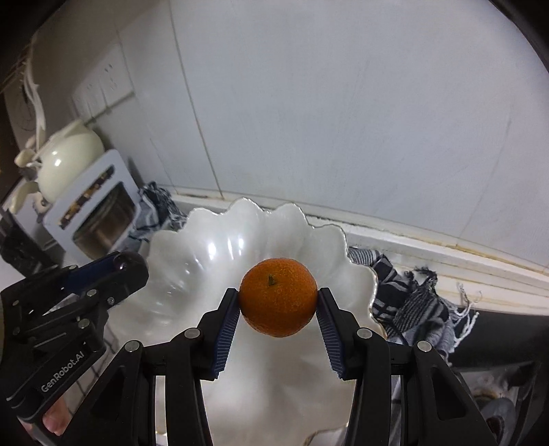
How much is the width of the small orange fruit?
Just about 4.2 centimeters.
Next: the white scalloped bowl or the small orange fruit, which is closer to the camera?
The nearer one is the small orange fruit.
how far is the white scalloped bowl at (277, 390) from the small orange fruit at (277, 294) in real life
About 14.0 centimeters, straight-line.
